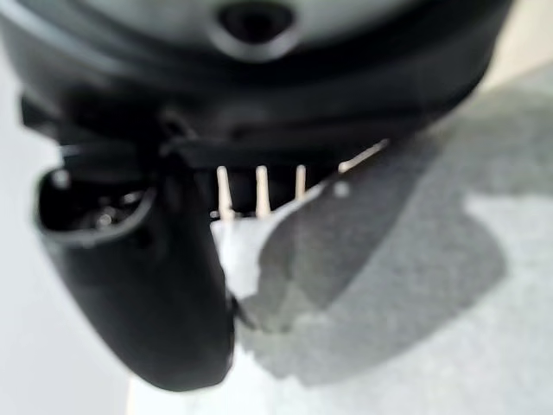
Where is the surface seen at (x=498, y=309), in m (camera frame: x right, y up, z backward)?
(0.060, -0.025, -0.070)

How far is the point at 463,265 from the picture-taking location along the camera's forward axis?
78 millimetres

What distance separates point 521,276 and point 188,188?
0.090 m

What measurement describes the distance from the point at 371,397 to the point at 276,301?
0.045 meters

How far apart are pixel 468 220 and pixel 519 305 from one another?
0.027m

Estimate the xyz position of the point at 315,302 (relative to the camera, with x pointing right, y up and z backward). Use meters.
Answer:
(0.015, -0.033, -0.099)

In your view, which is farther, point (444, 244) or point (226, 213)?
point (226, 213)

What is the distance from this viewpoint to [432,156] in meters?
0.096

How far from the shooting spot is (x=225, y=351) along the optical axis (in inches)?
3.14

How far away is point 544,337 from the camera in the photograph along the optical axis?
62 mm

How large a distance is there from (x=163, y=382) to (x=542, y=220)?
0.386 feet

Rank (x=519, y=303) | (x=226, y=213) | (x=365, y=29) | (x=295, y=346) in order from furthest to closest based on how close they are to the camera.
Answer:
(x=226, y=213) → (x=295, y=346) → (x=519, y=303) → (x=365, y=29)

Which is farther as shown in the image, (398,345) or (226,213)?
(226,213)

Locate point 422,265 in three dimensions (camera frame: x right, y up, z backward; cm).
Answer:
(4.8, -1.6, -8.4)

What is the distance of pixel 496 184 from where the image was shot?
0.081 metres

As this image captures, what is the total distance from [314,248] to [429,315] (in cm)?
4.4

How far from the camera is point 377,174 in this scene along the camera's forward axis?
10.6 centimetres

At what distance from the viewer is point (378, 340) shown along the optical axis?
82mm

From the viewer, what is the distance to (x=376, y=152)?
108 millimetres

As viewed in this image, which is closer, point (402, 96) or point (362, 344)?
point (402, 96)

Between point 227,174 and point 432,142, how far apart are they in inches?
3.48

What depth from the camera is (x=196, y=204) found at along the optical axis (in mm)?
63

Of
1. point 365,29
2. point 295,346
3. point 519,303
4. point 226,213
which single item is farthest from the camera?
point 226,213
